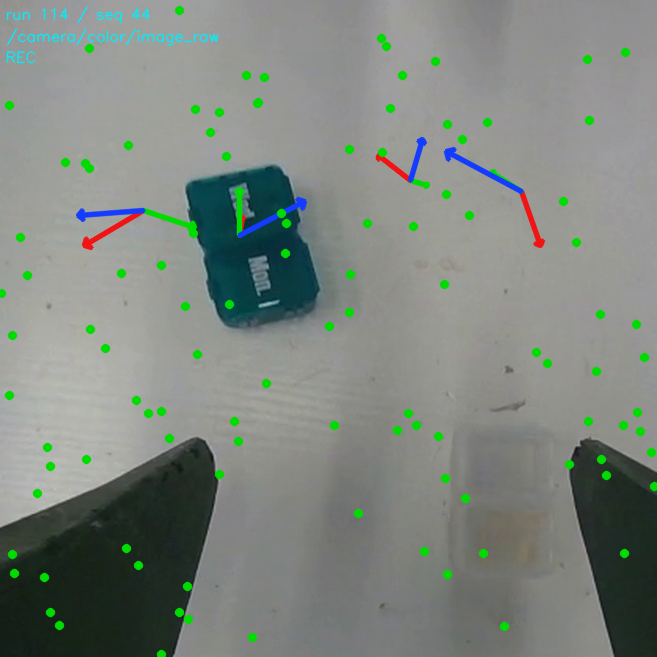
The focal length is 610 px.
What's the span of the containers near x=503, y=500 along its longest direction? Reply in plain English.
The estimate for the length of the containers near x=503, y=500 is 6.3 centimeters.
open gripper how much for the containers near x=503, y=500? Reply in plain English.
In reality, the containers near x=503, y=500 is 4.5 centimeters wide.
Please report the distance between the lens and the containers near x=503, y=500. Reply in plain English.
The containers near x=503, y=500 is at a depth of 26.0 centimeters.
